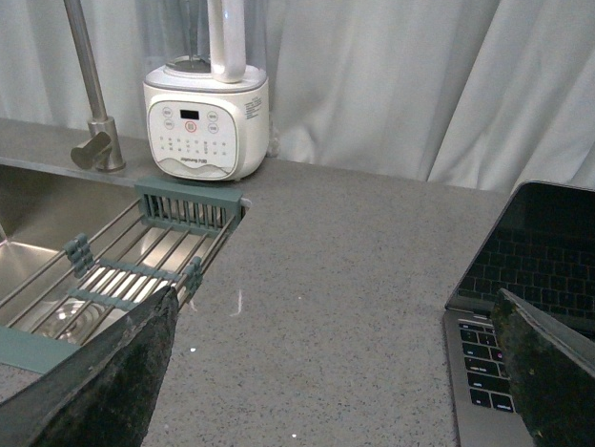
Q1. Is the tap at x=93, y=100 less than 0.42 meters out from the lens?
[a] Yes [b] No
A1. [b] No

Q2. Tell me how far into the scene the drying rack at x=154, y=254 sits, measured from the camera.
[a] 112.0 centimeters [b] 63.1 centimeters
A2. [b] 63.1 centimeters

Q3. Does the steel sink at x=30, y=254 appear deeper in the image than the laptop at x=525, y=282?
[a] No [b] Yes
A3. [b] Yes

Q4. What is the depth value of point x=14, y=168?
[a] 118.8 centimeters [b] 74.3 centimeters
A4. [b] 74.3 centimeters

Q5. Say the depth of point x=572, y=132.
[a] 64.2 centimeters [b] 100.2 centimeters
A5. [a] 64.2 centimeters

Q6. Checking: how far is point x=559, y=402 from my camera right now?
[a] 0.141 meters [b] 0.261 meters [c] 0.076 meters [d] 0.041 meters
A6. [c] 0.076 meters

